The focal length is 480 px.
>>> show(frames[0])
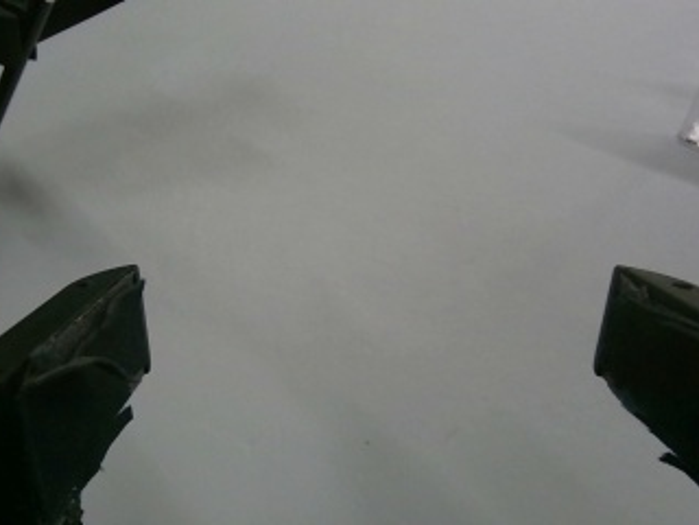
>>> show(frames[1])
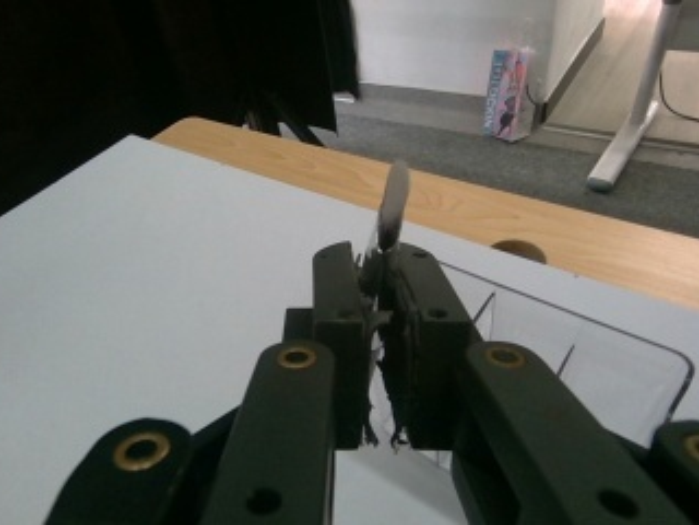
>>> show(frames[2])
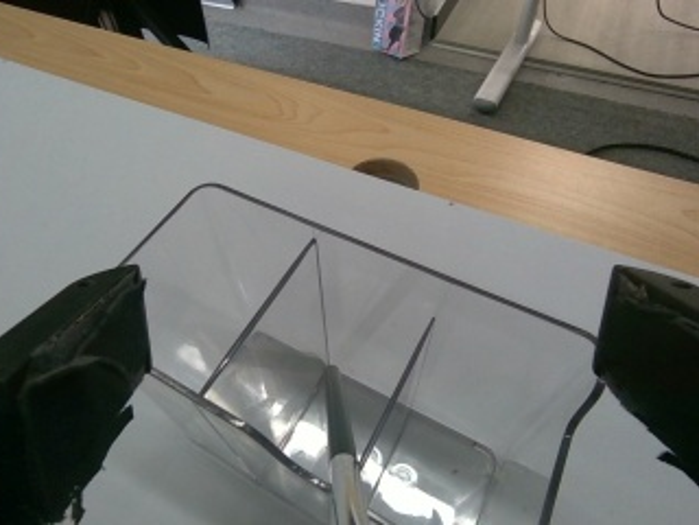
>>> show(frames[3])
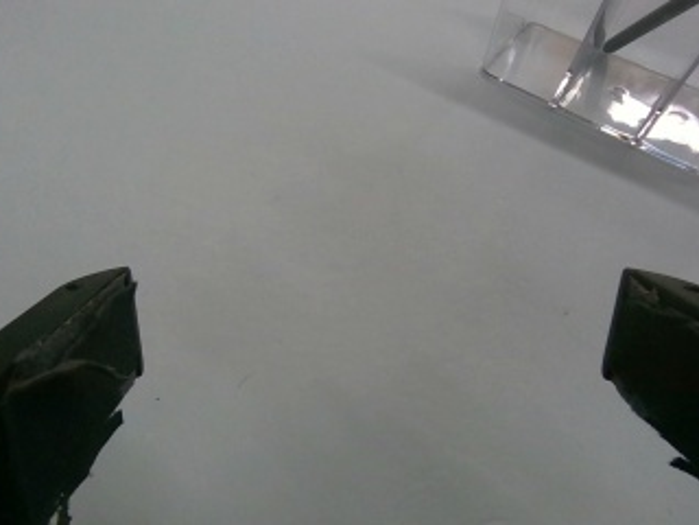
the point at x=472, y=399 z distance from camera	17.4 centimetres
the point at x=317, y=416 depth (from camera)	16.9 centimetres
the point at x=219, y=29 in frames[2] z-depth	169.0 centimetres
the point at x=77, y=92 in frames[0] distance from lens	39.4 centimetres
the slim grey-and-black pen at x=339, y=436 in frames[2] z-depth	13.3 centimetres
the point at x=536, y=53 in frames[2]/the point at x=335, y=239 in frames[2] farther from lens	the point at x=536, y=53 in frames[2]
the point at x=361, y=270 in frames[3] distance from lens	19.7 centimetres
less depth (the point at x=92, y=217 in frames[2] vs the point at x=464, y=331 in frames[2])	the point at x=464, y=331 in frames[2]
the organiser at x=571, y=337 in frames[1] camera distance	22.8 centimetres
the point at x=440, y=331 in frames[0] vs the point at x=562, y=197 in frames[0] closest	the point at x=440, y=331 in frames[0]
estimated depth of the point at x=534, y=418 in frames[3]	17.1 centimetres
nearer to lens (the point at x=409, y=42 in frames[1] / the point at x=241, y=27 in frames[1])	the point at x=241, y=27 in frames[1]
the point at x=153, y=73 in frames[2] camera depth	41.0 centimetres
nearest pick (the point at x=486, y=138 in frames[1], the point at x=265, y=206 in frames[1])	the point at x=265, y=206 in frames[1]
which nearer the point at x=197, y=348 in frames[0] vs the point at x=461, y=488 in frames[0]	the point at x=461, y=488 in frames[0]
